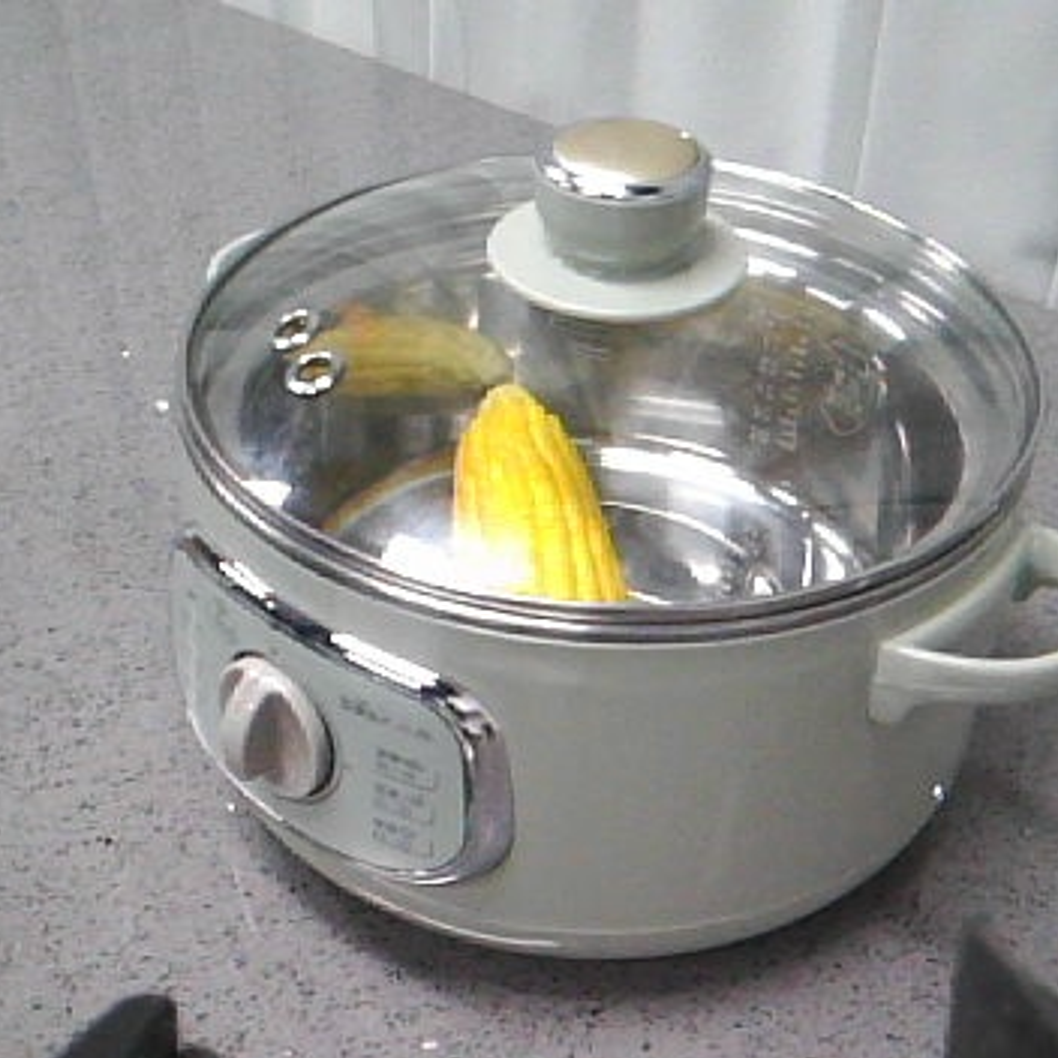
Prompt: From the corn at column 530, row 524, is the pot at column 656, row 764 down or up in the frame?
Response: Down

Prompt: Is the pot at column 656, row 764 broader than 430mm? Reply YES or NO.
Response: NO

